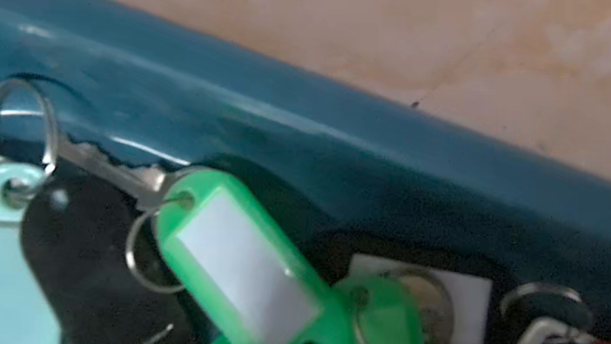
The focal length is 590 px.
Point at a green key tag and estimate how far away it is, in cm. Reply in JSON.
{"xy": [236, 263], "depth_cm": 11.5}
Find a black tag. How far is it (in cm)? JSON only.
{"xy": [79, 216], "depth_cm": 12.1}
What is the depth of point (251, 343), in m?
0.113
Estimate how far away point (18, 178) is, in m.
0.124
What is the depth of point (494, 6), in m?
0.133
